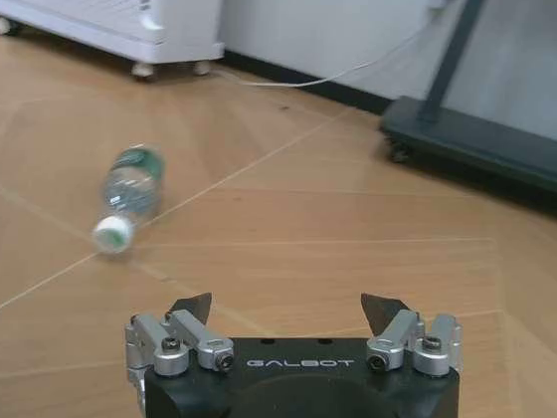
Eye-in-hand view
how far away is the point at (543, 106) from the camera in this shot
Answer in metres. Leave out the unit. 1.057
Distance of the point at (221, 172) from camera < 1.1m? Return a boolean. True
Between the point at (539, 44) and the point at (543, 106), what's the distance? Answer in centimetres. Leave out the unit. 16.0
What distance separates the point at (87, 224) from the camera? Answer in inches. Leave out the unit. 16.3
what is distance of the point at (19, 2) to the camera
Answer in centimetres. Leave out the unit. 97.5
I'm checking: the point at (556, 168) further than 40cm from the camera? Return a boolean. True
